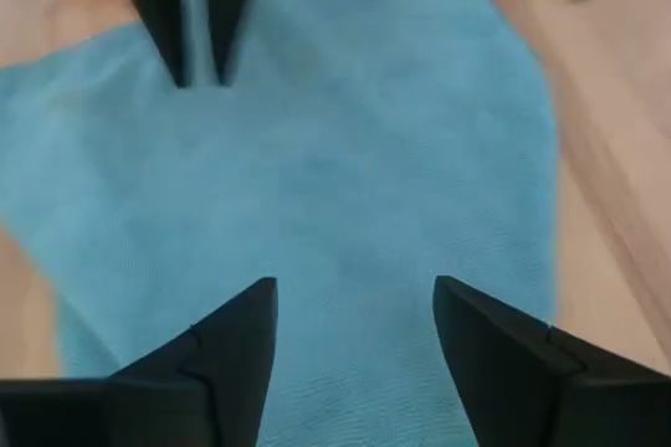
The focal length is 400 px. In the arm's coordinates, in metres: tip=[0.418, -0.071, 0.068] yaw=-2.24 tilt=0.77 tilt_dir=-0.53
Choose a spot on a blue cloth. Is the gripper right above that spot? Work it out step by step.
Blue cloth: pixel (347, 175)
Going straight down, the gripper lands at: (367, 336)
Offset right in the picture ≈ -0.006 m
Offset up in the picture ≈ 0.079 m
Picture right, in the arm's axes = (cos(yaw), sin(yaw)) = (cos(-2.24), sin(-2.24)) = (-0.620, -0.784)
Picture up, in the arm's axes = (-sin(yaw), cos(yaw)) = (0.784, -0.620)
Move = offset right · picture right + offset up · picture up = -0.006 · (-0.620, -0.784) + 0.079 · (0.784, -0.620) = (0.066, -0.044) m
Goal = tip + move = (0.418, -0.071) + (0.066, -0.044) = (0.484, -0.115) m
Distance to move = √(0.066² + (-0.044)²) = 0.079 m
Lined up (within 0.02 m)? 0.079 ≥ 0.02, so no
